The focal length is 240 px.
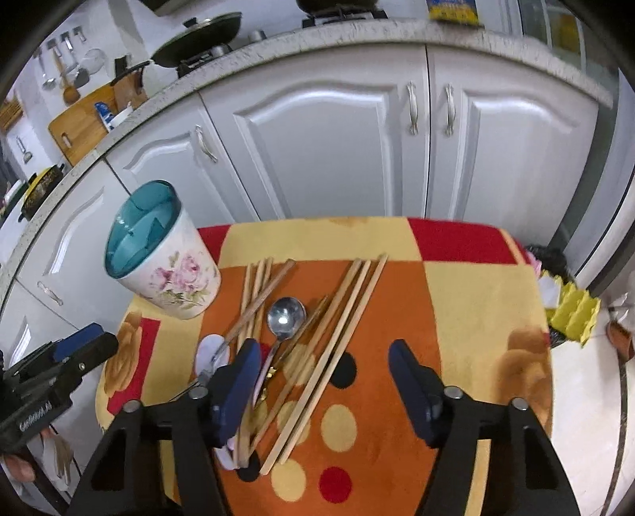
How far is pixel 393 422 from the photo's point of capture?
0.170 metres

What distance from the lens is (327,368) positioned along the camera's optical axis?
0.680 feet

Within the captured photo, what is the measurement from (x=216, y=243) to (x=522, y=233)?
2.487ft

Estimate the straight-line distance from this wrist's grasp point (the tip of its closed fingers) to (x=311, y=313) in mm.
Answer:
112

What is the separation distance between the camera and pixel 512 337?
0.585 ft

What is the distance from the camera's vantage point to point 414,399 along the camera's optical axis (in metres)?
0.079

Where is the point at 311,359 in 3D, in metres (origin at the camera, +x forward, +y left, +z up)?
(0.218, 0.008, -0.071)

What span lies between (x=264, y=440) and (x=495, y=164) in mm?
617

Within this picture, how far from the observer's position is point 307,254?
292mm

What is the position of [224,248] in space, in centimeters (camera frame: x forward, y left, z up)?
(33.8, 14.1, 4.8)

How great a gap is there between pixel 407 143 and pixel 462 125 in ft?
0.410

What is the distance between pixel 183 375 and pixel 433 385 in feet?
0.863

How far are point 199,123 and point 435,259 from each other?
536mm

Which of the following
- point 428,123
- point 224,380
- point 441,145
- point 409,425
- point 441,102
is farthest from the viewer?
point 441,145

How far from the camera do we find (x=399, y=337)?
0.693 feet

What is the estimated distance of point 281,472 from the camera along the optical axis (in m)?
0.161

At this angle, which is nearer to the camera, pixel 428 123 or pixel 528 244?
pixel 428 123

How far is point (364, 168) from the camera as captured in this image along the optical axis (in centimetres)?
47.8

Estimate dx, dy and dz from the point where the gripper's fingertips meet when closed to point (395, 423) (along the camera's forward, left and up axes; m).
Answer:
(0.040, -0.061, -0.079)

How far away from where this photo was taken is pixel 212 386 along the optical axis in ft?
0.251

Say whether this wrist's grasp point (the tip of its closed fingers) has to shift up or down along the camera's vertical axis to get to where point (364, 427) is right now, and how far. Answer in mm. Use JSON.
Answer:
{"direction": "down", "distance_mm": 83}

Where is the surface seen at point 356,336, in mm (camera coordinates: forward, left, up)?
(222, -34, -51)

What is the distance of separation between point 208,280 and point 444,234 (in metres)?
0.288

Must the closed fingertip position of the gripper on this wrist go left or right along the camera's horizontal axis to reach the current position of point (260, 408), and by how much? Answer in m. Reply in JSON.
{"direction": "left", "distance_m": 0.056}

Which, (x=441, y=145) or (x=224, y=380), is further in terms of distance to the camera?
(x=441, y=145)

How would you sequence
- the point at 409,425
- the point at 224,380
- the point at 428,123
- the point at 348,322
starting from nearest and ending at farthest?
the point at 224,380, the point at 409,425, the point at 348,322, the point at 428,123

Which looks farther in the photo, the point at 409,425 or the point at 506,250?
the point at 506,250
